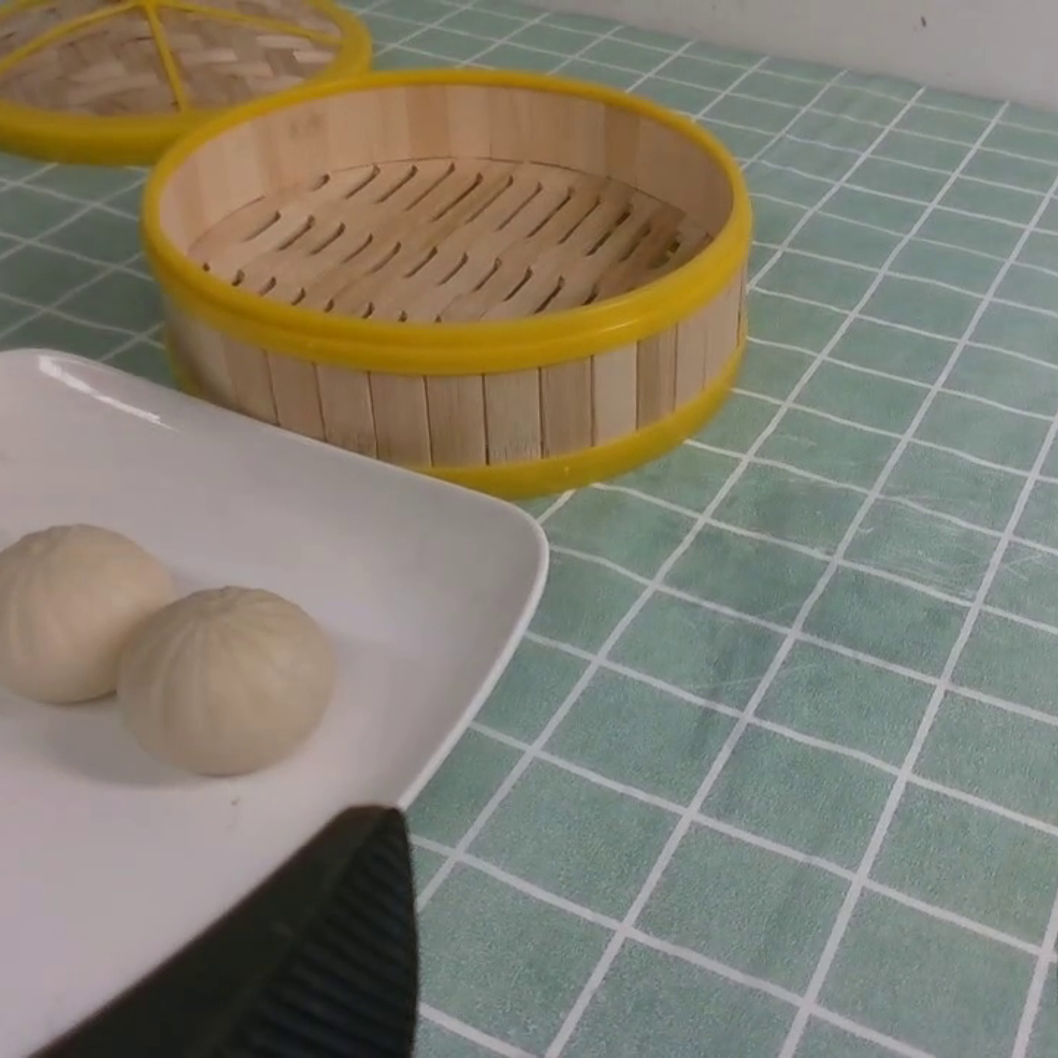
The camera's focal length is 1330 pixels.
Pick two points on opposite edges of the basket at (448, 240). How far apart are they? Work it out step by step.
Physical size ≈ 20.6 cm
Edges: (150, 261), (744, 299)
Size in pixels = √((744 − 150)² + (299 − 261)²) = 595 px
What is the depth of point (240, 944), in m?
0.091
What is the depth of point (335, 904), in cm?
9.6
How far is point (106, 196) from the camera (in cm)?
62.6
